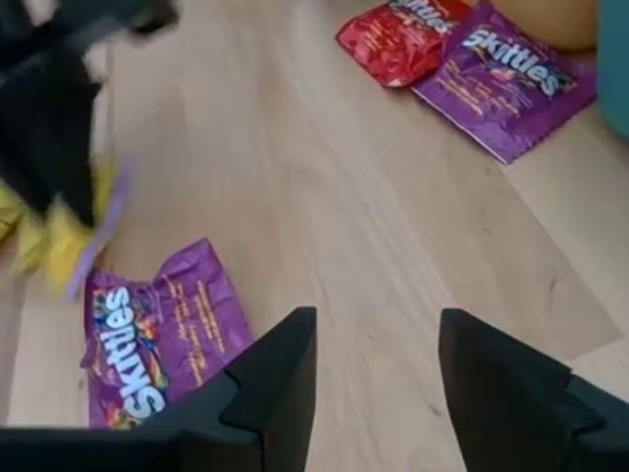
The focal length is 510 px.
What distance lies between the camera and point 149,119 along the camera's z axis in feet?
1.047

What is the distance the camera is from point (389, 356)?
187mm

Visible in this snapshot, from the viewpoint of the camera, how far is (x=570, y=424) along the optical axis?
5.9 cm

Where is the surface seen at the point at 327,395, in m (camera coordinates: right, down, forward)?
(0.005, 0.057, 0.184)

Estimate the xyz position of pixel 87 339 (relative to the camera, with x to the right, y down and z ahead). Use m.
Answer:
(-0.091, 0.041, 0.207)

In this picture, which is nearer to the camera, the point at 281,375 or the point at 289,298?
the point at 281,375

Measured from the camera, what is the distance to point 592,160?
8.61 inches

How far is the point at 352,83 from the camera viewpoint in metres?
0.293

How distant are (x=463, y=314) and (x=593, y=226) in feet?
0.422

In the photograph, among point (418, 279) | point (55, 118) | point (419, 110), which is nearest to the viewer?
point (418, 279)

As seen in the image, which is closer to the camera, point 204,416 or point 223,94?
point 204,416

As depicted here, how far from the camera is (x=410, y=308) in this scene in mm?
197

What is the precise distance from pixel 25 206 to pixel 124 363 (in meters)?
0.107

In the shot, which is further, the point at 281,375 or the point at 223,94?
the point at 223,94

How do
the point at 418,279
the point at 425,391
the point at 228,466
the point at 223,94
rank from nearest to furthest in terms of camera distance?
the point at 228,466
the point at 425,391
the point at 418,279
the point at 223,94

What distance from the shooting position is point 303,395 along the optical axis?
82 mm

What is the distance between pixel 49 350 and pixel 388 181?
0.555ft

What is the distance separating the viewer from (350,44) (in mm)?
311

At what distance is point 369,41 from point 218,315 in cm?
19.3

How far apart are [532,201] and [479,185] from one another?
0.024 metres

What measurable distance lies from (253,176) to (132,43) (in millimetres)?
197

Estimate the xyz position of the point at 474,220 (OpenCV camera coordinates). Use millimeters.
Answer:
(68, -7, 215)

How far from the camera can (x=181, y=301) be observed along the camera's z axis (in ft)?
0.686
